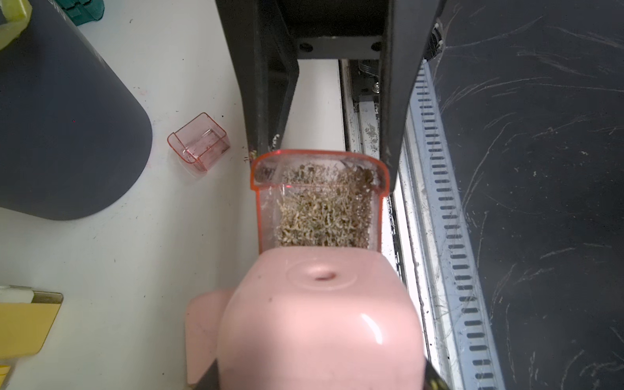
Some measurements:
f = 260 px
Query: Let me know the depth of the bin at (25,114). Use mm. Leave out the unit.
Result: 232
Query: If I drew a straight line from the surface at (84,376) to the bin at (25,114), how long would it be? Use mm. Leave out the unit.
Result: 247
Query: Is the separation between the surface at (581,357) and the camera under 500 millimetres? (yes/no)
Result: yes
